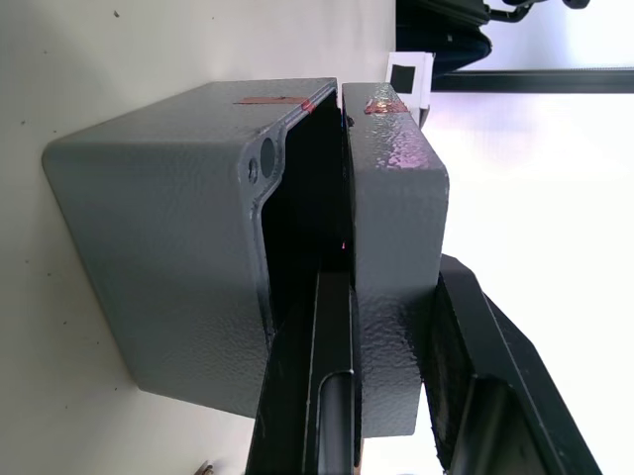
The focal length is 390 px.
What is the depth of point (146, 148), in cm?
6.8
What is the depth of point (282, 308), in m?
0.09
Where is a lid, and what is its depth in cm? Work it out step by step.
Location: (391, 248)
Edges: (354, 260), (440, 255)
Apparent size = sqrt((440 - 354)^2 + (260 - 255)^2) = 86 px
Physical size ≈ 1.5 cm
Depth = focal length * physical size / apparent size = 390 * 1.5 / 86 = 6.8 cm
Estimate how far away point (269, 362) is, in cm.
6.3
